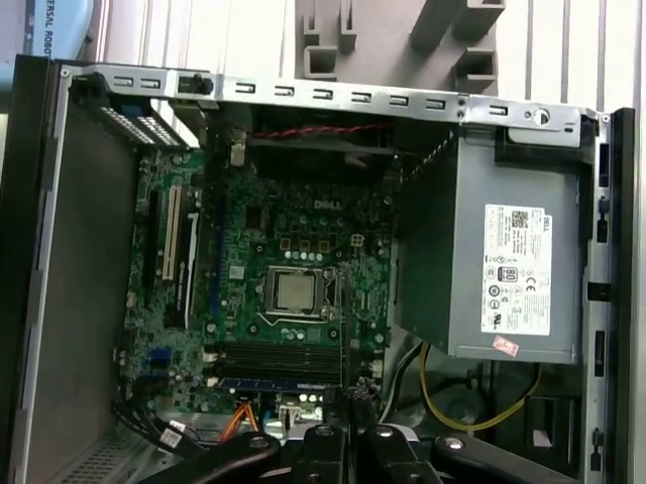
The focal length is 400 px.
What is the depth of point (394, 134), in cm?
25.4
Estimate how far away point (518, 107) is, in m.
0.234
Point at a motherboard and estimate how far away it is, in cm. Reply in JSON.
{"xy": [260, 274], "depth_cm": 37.6}
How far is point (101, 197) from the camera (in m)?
0.322
